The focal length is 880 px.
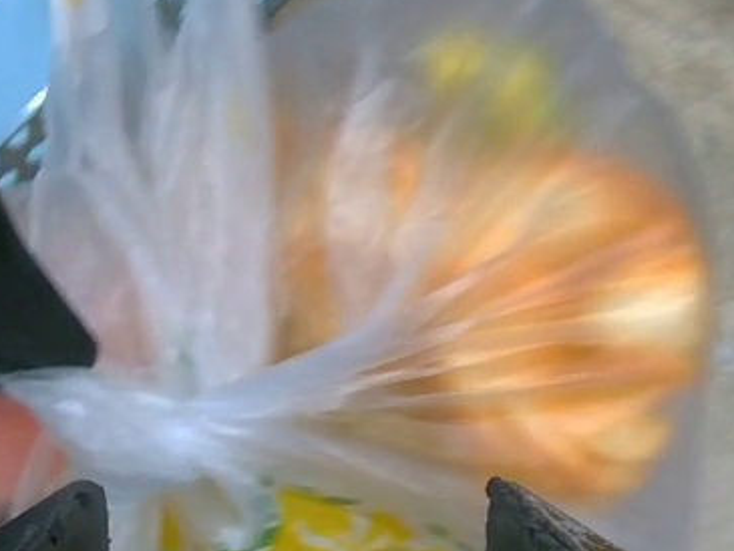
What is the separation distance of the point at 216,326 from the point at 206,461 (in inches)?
1.06

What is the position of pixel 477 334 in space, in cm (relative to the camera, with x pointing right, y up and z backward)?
(2.1, -1.2, -17.2)

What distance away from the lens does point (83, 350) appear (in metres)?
0.169

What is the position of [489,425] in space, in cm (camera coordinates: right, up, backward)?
(2.4, -2.9, -17.0)

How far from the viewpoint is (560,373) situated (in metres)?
0.172

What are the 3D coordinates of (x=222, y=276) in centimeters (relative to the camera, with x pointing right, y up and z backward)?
(-2.9, 0.0, -17.5)

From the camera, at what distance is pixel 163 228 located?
0.176 m

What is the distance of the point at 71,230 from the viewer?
17.9cm

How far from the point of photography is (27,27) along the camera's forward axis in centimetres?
37.6

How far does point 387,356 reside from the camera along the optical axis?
169mm

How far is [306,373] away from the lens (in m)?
0.165

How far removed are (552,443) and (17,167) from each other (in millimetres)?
212

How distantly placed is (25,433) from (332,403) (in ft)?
0.243

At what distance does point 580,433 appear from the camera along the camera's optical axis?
17.2 centimetres

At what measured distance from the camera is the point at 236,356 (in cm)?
17.2
